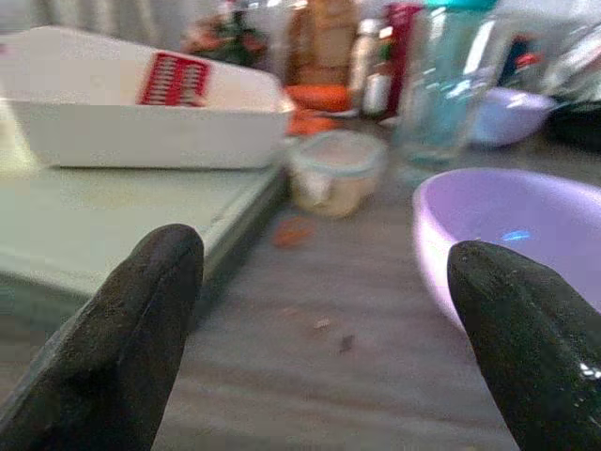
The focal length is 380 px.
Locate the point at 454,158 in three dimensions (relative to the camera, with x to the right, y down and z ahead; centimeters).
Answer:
(14.6, -6.5, 36.9)

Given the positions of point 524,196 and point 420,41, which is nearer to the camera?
point 524,196

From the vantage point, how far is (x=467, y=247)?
92 mm

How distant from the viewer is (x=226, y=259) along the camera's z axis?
21.8 cm

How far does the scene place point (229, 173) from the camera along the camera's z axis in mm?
313

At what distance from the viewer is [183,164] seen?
30.0 cm

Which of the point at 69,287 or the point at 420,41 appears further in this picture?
the point at 420,41

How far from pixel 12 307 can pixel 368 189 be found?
0.806 feet

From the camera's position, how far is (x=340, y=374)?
17.8 centimetres

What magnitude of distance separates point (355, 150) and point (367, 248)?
9.0 centimetres

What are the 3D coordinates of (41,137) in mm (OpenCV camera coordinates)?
(-185, -62, 266)

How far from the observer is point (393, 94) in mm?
568

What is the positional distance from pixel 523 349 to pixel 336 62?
1.959 ft

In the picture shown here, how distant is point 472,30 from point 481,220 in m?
0.17

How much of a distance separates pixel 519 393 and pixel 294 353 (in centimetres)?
13.0

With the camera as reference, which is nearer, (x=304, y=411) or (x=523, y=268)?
(x=523, y=268)

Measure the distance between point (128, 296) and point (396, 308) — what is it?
0.589 ft

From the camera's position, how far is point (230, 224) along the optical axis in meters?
0.24

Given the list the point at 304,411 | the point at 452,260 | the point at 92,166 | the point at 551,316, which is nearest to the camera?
the point at 551,316

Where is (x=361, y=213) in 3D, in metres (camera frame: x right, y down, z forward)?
(0.047, -0.010, 0.316)

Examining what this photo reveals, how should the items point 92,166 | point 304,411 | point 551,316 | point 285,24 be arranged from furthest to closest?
point 285,24
point 92,166
point 304,411
point 551,316

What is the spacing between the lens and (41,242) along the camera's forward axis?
210 millimetres

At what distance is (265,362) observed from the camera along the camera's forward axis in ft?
0.59
